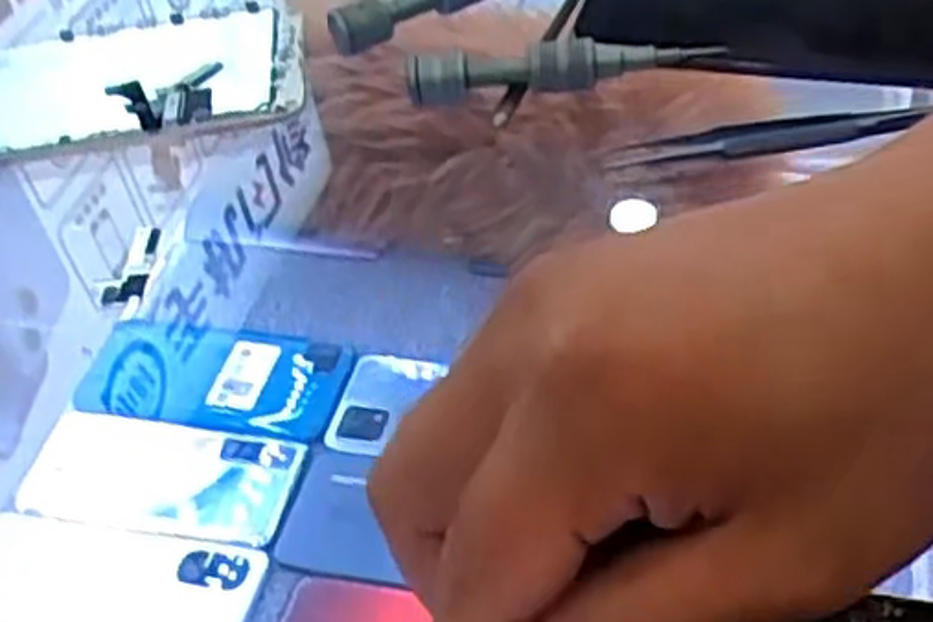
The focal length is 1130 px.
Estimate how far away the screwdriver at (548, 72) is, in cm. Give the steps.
Edges: (407, 80), (727, 50)
Physical span across the view ≈ 11.3 cm
Span in the image = sqrt((727 - 407)^2 + (80 - 50)^2) = 321 px
Distance = focal length * physical span / span in the image = 1130 * 11.3 / 321 = 39.8 cm
